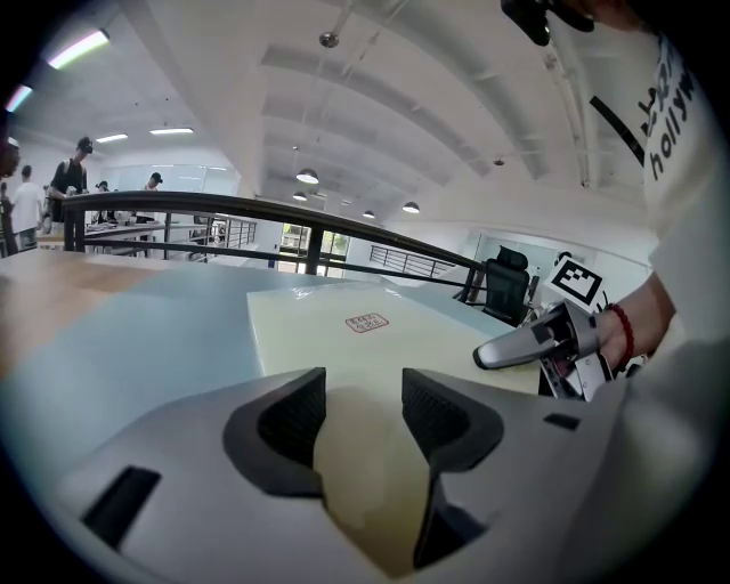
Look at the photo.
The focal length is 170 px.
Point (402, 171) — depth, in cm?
428.3cm
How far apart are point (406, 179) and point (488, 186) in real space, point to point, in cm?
235.8cm
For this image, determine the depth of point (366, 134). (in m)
3.056m
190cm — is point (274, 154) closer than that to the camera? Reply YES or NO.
NO
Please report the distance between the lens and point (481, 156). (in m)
2.899m
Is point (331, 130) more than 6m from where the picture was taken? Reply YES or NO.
NO
